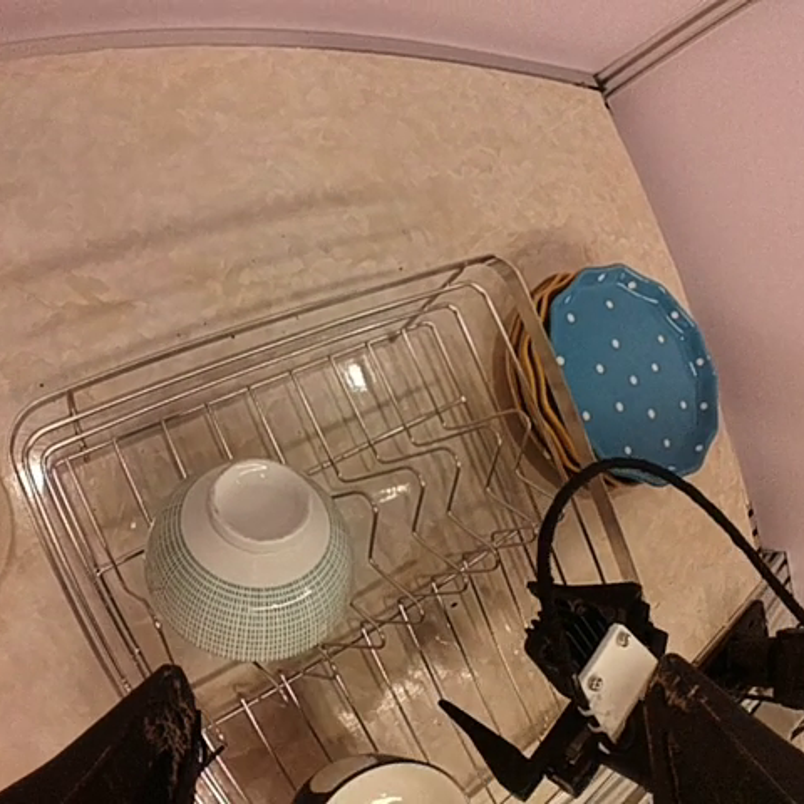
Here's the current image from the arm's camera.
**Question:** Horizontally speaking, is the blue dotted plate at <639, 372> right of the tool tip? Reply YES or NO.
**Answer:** YES.

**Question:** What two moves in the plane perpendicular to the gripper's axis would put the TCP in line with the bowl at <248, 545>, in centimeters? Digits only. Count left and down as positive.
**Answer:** 7.1, 7.5

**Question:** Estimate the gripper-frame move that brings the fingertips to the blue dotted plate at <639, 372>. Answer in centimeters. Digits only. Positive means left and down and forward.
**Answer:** -19.8, 10.5, 38.9

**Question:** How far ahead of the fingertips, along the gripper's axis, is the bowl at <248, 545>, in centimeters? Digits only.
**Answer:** 13.0

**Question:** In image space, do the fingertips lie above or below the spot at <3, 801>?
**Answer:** Above.

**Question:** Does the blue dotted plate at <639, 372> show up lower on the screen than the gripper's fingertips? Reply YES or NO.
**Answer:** NO.

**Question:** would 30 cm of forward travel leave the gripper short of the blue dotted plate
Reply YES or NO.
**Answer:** YES.

